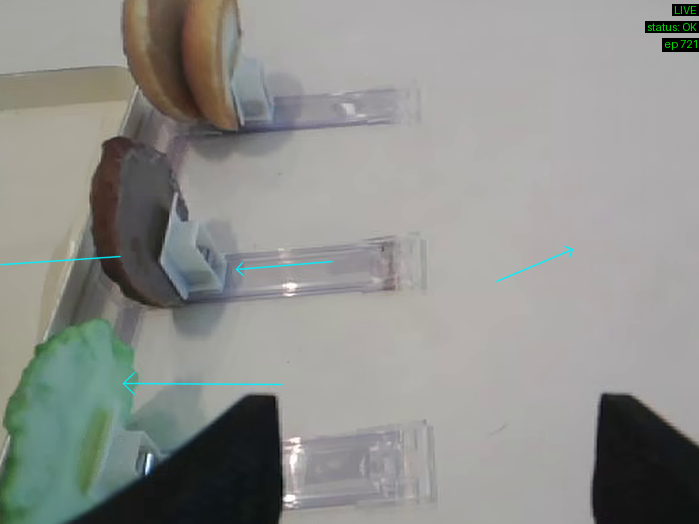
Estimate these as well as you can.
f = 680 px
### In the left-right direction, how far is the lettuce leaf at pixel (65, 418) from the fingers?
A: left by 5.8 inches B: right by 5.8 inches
A

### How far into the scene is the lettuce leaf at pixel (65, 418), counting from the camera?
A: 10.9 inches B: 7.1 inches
A

